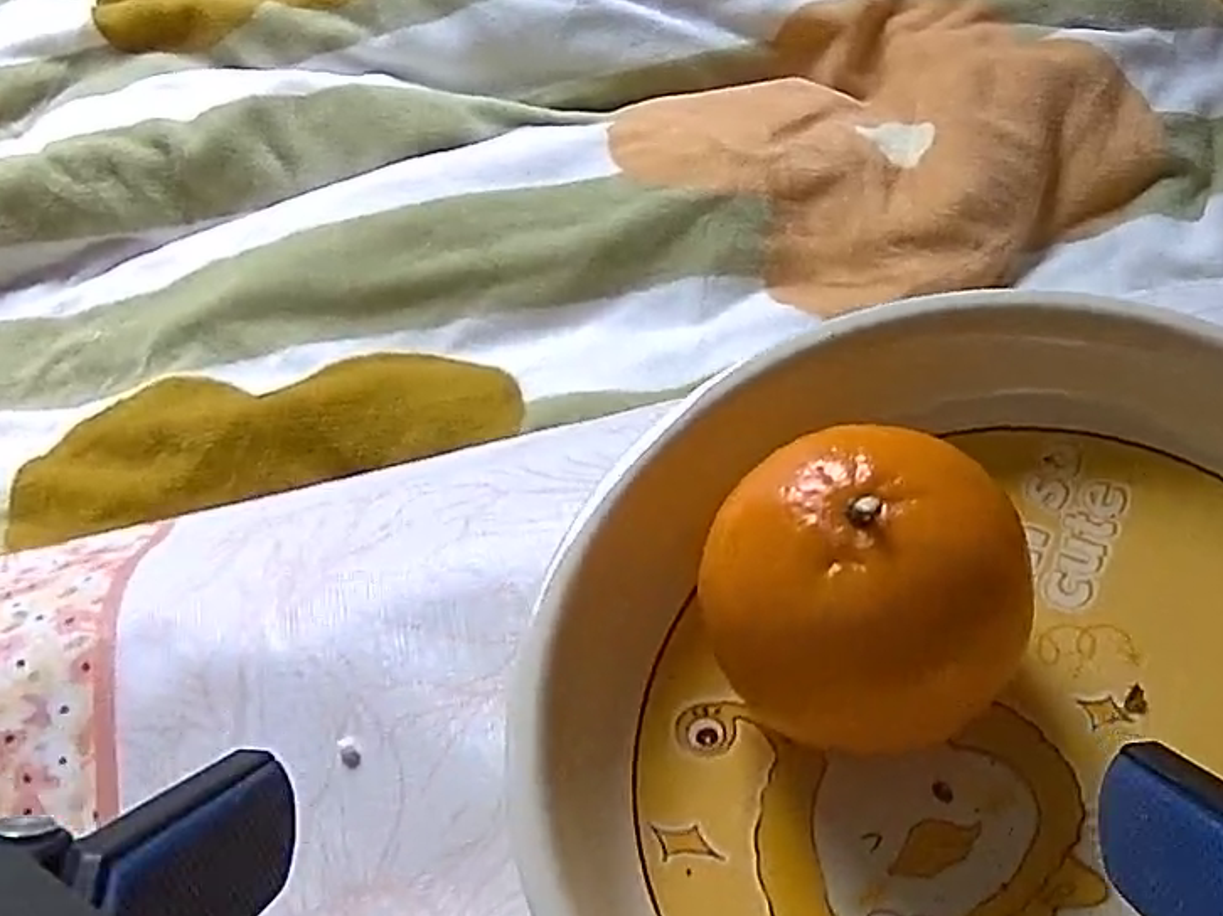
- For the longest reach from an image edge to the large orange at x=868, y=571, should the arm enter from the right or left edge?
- Left
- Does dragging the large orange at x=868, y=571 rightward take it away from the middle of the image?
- Yes
